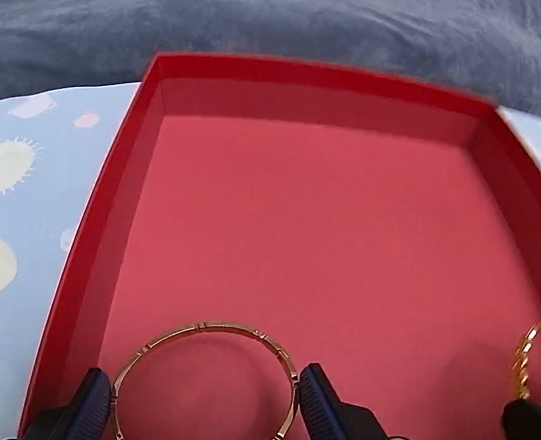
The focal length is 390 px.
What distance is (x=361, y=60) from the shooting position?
719mm

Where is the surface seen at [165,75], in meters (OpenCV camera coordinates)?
(-0.064, -0.095, 0.238)

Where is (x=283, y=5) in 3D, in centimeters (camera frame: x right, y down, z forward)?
(4.0, -40.8, 67.2)

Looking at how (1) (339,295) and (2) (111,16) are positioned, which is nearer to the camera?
(1) (339,295)

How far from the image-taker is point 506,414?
4.29 inches

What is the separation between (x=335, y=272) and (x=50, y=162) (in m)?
0.190

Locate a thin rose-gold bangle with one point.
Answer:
(204, 400)

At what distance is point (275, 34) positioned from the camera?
671 mm

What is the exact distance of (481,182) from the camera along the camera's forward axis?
0.854 ft

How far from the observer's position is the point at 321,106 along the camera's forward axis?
0.260m

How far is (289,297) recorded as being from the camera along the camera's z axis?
6.90 inches

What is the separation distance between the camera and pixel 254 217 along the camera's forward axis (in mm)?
207

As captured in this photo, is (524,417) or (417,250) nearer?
(524,417)

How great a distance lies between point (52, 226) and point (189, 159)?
90mm

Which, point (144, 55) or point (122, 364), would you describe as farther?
point (144, 55)

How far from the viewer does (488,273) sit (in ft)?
0.664

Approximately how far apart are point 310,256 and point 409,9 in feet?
2.711

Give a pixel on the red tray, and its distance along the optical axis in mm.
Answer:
(98, 211), 144 mm
